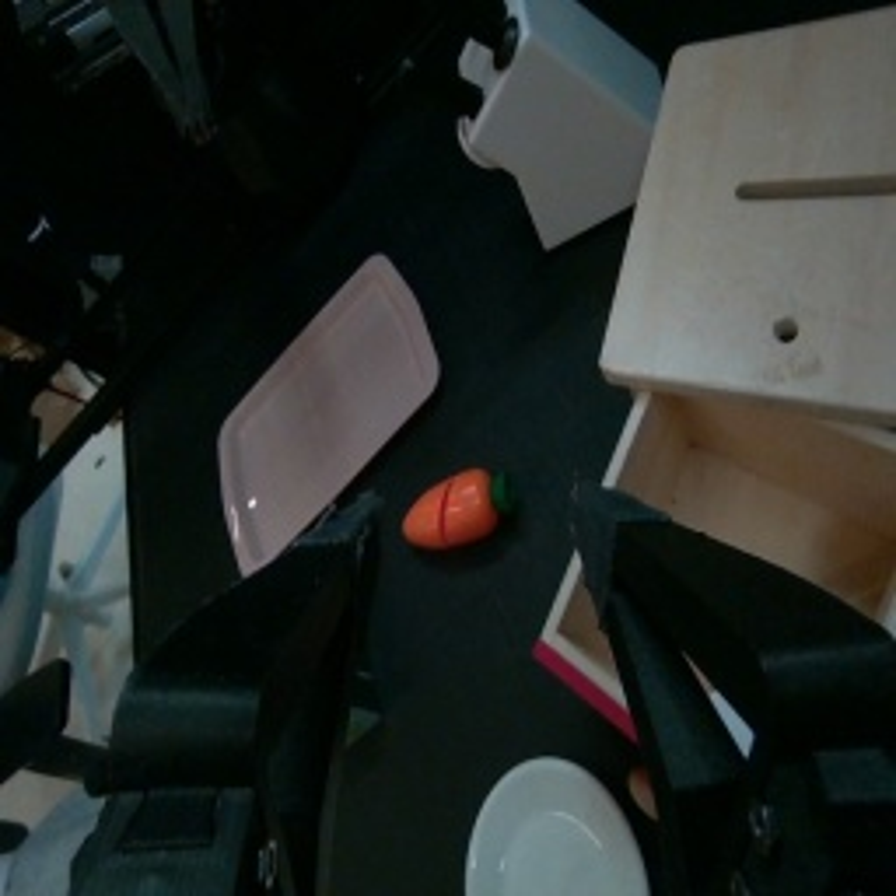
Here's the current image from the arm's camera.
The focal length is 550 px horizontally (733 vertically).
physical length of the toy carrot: 7.5 cm.
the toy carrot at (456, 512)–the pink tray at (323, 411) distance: 18.6 cm.
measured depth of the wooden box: 22.8 cm.
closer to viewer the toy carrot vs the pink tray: The toy carrot.
